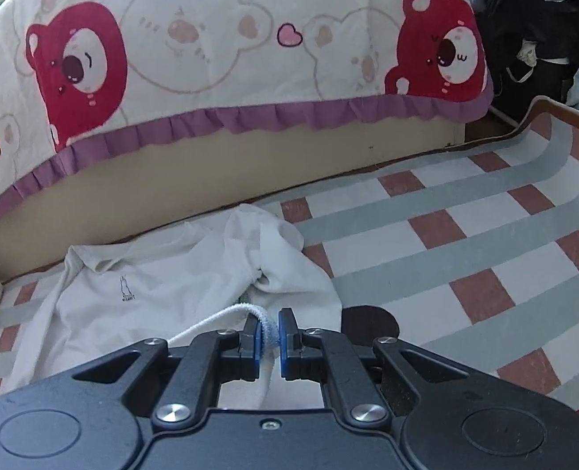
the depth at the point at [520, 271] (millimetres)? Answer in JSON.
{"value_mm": 367}
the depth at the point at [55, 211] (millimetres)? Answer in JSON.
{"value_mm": 540}
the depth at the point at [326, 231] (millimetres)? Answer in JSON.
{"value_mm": 507}
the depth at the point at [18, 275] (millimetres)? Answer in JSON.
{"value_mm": 600}
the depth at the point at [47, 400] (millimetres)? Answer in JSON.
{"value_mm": 48}
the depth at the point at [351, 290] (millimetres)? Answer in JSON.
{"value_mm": 415}
